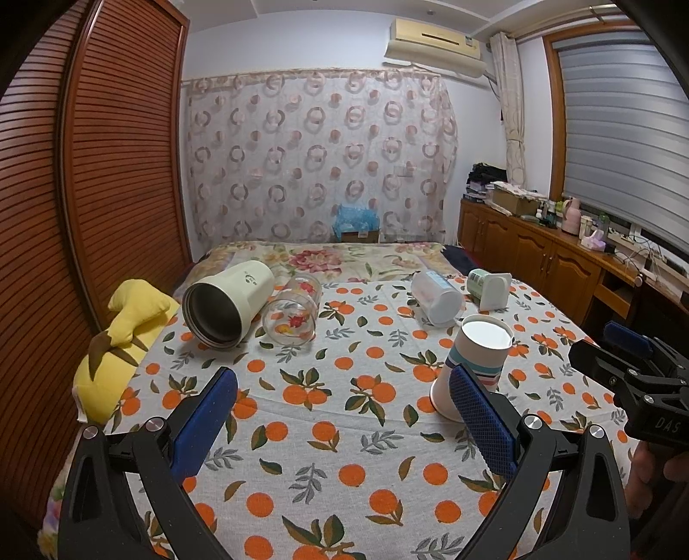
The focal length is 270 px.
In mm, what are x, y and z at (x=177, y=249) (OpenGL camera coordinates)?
(-823, 217, -1113)

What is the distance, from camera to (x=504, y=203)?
161.8 centimetres

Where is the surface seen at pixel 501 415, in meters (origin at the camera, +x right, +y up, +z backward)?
(0.053, -0.041, -0.071)

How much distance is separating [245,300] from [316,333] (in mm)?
103

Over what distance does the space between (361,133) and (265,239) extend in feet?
3.979

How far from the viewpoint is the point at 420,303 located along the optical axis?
1.258 ft

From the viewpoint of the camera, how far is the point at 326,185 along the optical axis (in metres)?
2.054

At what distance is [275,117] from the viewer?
1.736 meters

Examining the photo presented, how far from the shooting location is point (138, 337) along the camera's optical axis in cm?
44.8

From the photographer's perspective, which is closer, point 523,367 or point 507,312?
point 523,367

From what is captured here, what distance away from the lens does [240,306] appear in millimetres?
284

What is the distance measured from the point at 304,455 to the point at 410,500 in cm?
9.5

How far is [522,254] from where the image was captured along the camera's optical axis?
1.463 m

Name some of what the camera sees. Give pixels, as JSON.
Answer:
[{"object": "cream tumbler", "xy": [228, 308]}, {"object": "printed glass", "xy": [293, 314]}]

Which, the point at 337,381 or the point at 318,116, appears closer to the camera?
the point at 337,381

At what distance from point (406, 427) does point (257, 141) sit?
221.6 centimetres

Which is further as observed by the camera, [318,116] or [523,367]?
[318,116]

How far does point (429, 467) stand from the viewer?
0.176 meters
